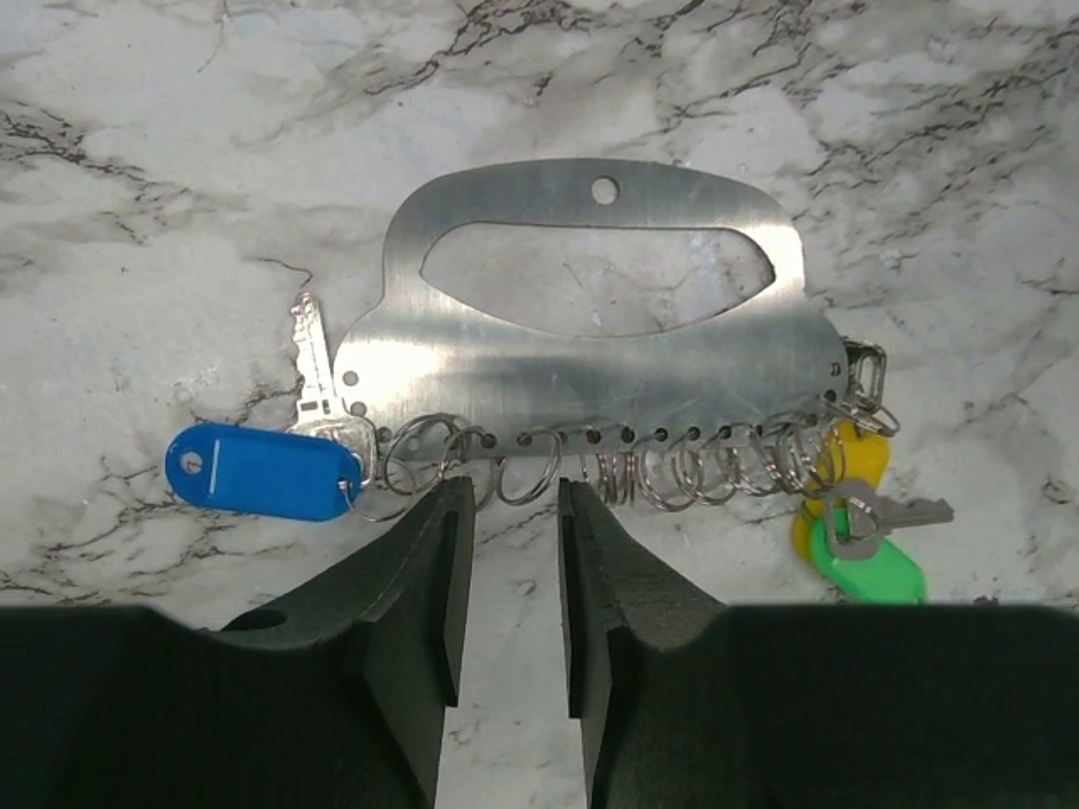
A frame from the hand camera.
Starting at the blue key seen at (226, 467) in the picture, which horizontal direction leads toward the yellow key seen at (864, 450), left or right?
right
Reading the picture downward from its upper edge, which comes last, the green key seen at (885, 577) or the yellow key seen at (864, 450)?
the green key
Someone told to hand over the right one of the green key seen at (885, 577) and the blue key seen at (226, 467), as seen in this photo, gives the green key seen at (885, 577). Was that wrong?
no
